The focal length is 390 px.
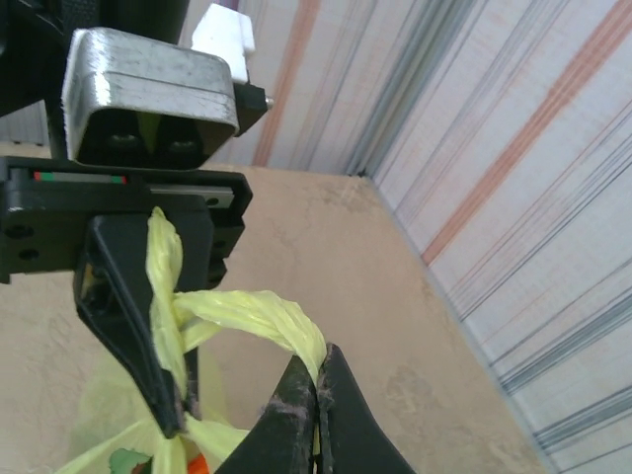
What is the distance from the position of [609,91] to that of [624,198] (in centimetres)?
14.2

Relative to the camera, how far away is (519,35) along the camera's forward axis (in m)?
0.611

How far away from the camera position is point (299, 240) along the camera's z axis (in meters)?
0.667

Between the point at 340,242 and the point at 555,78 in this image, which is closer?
the point at 555,78

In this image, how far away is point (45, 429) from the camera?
0.358 m

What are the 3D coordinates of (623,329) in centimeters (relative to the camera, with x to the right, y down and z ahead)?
(38.5, 11.8, 48.0)

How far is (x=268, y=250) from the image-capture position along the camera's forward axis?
0.625m

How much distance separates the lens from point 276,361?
19.26 inches

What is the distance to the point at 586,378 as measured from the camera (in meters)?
0.515

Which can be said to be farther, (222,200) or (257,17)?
(257,17)

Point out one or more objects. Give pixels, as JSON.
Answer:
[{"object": "twisted handle", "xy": [252, 314]}]

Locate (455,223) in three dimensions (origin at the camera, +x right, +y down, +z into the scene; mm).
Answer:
(261, -20, 715)

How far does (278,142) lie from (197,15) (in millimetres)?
293

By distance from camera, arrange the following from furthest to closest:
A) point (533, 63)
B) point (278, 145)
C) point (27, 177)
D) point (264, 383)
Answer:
point (278, 145), point (533, 63), point (264, 383), point (27, 177)

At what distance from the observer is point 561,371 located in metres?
0.542

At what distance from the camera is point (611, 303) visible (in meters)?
0.491

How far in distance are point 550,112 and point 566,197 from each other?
0.131 metres

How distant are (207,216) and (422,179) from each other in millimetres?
690
